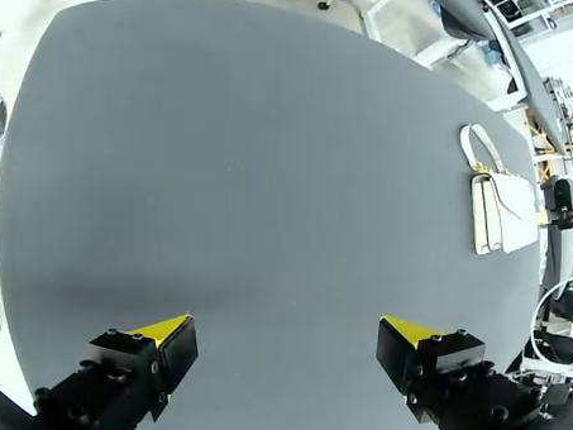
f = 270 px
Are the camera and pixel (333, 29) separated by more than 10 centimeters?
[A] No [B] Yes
B
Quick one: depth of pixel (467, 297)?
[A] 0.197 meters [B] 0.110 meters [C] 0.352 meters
C
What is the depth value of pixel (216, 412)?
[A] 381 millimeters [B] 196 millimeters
B
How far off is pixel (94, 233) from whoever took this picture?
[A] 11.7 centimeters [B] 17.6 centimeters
B
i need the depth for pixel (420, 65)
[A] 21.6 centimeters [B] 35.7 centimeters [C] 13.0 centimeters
B
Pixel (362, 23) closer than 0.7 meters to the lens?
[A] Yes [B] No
B
